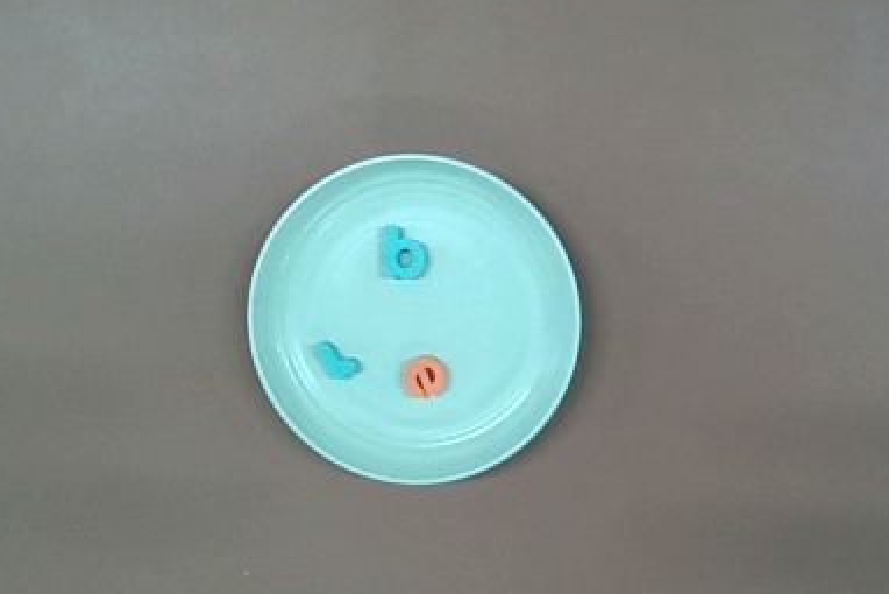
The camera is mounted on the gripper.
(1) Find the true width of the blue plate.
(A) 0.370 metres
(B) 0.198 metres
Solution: B
